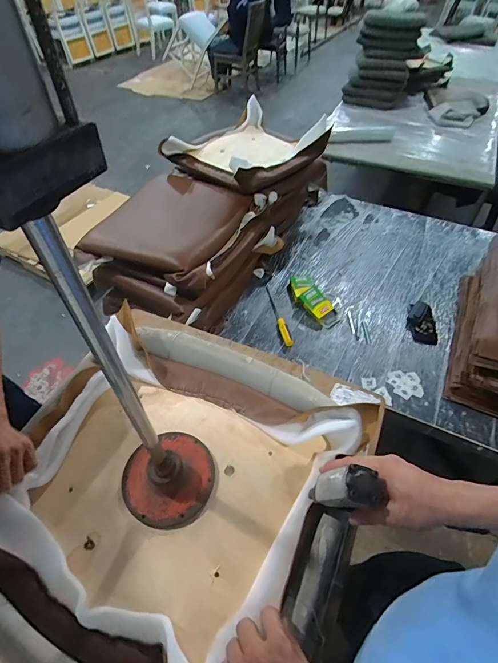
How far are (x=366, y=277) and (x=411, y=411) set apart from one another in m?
0.573

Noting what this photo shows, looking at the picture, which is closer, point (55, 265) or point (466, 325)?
point (55, 265)

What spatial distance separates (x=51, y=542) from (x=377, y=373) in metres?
0.930

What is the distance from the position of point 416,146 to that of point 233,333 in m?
1.958

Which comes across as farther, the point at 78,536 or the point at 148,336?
the point at 148,336

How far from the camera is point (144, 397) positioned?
0.704 m

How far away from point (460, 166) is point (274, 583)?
237.9 centimetres

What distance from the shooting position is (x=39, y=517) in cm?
55.8

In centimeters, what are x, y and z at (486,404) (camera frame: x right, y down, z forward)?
(66.4, 20.5, 101.4)

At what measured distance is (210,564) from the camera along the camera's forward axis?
1.697 ft

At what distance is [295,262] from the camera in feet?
4.817

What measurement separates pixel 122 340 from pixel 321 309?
0.751m

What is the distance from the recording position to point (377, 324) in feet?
4.141

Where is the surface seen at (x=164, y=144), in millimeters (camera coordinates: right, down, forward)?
(-310, -685, 1327)

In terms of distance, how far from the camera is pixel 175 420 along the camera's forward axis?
2.147 ft

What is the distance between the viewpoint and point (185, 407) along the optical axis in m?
0.675

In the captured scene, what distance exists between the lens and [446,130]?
2.348 m

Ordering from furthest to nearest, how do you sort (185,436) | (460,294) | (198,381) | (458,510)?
(460,294) → (198,381) → (185,436) → (458,510)

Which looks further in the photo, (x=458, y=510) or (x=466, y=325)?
(x=466, y=325)

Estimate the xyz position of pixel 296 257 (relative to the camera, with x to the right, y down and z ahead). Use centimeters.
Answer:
(19.6, -30.3, 149.0)

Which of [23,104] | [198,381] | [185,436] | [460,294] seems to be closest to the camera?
[23,104]

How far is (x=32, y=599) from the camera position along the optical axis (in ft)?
1.614

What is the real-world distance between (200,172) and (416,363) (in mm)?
1002
